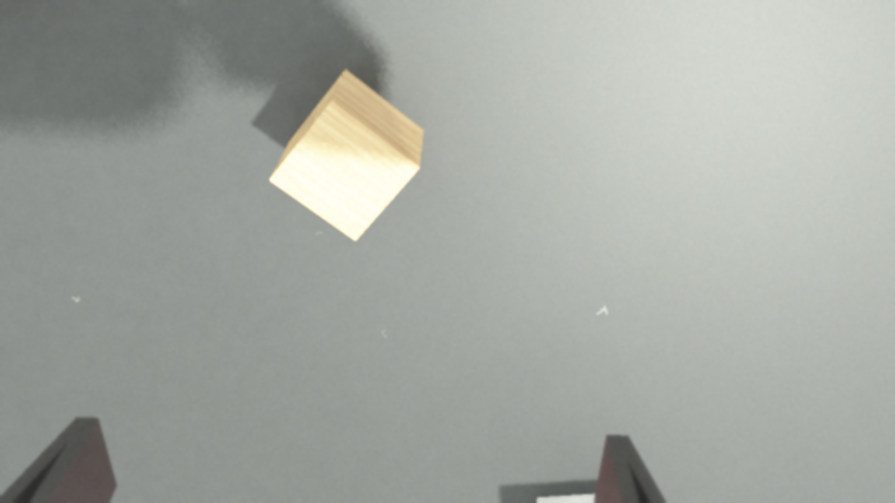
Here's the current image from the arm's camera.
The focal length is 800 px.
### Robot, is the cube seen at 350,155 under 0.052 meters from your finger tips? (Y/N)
N

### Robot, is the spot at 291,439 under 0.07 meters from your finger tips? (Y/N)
N

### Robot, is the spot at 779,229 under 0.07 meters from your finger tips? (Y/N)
N

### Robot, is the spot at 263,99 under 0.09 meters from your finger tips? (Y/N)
N

